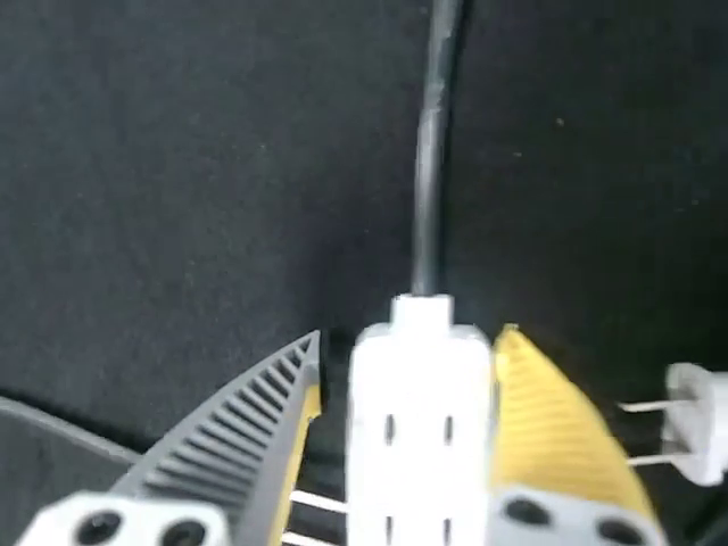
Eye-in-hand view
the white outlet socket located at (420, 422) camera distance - 10.3 centimetres
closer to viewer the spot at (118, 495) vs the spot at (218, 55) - the spot at (118, 495)
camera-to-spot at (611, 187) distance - 10.1 centimetres
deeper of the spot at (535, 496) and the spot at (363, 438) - the spot at (363, 438)
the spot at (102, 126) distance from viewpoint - 10.7 centimetres
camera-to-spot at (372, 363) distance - 10.2 centimetres
